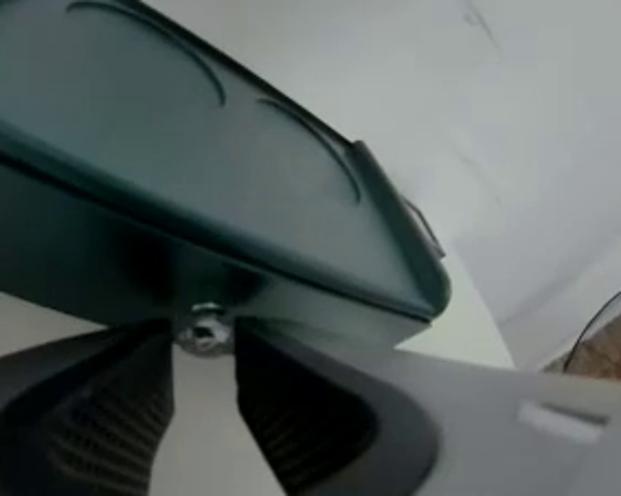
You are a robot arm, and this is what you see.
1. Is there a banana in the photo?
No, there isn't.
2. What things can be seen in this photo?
A dark green box-like object with a shiny silver knob, two black gripper fingers, a pale surface and a whitish wall.
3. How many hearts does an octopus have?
Three.
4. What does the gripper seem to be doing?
Grasping a small knob, perhaps to pull it.
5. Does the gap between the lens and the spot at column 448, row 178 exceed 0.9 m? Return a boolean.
false
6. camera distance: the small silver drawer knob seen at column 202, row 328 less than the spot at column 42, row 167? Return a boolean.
false
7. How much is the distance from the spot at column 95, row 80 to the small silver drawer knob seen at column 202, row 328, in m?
about 0.088 m
